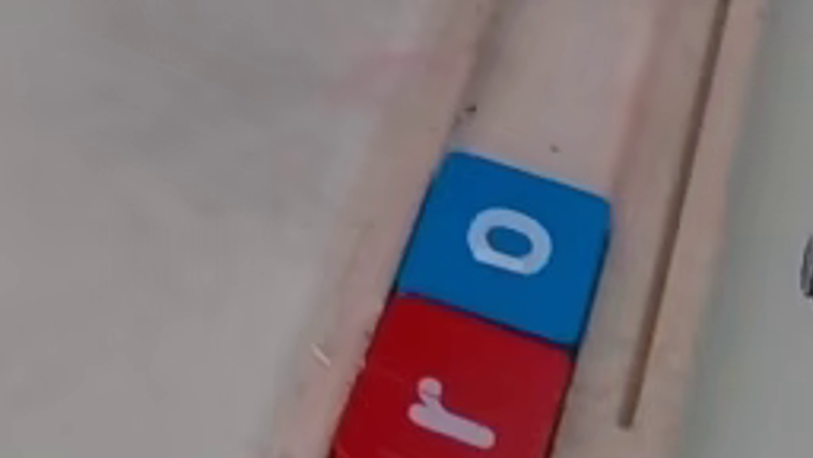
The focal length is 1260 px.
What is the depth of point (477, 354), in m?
0.203
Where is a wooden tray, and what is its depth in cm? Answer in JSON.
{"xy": [595, 33], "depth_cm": 25.0}
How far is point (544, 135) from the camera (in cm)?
23.5
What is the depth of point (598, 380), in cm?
20.6
